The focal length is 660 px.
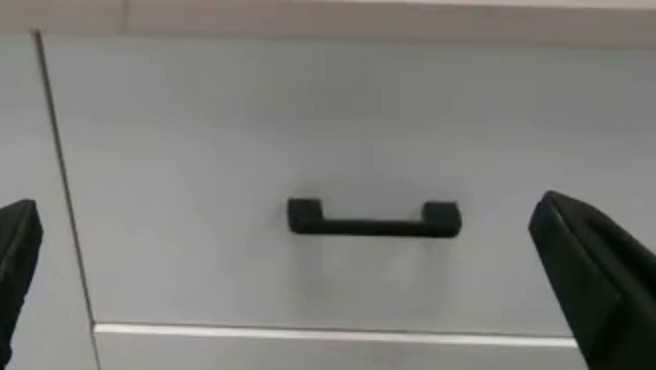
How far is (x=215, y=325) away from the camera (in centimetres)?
41.4

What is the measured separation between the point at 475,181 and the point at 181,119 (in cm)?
15.9

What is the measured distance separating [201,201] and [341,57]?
0.108 metres

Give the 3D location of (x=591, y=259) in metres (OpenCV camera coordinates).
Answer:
(0.044, 0.013, 0.116)

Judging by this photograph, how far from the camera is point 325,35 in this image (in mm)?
303

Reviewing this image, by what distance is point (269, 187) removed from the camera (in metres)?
0.359

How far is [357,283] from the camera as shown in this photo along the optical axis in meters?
0.403

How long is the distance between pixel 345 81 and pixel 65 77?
0.134m

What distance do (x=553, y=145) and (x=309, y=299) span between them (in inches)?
6.36

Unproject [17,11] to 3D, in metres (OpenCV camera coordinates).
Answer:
(-0.136, -0.076, 0.284)

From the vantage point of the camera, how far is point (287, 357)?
1.410 ft

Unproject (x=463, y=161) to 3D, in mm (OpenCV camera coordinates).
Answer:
(69, -11, 360)

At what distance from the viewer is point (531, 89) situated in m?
0.341

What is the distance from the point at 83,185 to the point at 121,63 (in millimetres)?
76

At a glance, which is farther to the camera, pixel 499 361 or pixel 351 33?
pixel 499 361

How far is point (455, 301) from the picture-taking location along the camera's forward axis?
417 mm

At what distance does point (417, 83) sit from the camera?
13.13 inches

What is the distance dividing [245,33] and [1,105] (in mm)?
128

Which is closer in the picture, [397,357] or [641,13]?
[641,13]

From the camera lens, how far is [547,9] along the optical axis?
30.5 cm
